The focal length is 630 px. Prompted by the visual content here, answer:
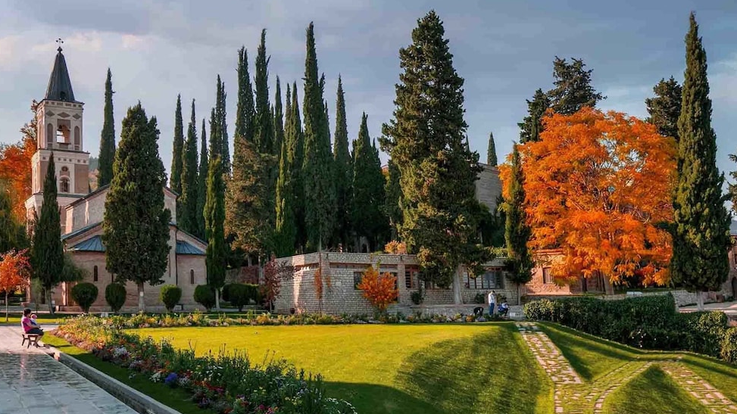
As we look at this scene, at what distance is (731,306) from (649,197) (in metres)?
9.80

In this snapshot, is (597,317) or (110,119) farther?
(110,119)

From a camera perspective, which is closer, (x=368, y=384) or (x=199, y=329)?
(x=368, y=384)

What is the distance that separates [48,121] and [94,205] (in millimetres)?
9053

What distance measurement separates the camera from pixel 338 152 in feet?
226

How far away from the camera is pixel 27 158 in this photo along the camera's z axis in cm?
5836

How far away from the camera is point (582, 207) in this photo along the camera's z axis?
1408 inches

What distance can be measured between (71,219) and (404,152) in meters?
25.6

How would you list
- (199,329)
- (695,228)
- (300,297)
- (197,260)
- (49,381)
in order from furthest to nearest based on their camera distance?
(197,260) → (300,297) → (695,228) → (199,329) → (49,381)

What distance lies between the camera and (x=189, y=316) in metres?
27.6

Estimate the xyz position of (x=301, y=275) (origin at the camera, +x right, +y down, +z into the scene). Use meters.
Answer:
(-3.66, 3.78, 34.47)

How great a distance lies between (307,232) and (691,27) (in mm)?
30018

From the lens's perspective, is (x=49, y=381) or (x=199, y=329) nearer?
(x=49, y=381)

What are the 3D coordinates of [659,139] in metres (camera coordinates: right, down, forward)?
(15.99, -3.71, 34.52)

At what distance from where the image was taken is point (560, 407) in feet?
54.0

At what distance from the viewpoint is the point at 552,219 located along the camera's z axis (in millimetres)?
36306

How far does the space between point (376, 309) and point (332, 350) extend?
14.1 metres

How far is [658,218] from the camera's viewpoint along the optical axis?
3462 centimetres

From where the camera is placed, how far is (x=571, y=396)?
17434 millimetres

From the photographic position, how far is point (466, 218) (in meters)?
33.3

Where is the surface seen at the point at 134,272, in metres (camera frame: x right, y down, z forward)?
(-13.27, 3.74, 35.63)

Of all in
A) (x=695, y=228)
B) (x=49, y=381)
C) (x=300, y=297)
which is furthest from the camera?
(x=300, y=297)

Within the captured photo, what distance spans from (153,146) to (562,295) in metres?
28.3
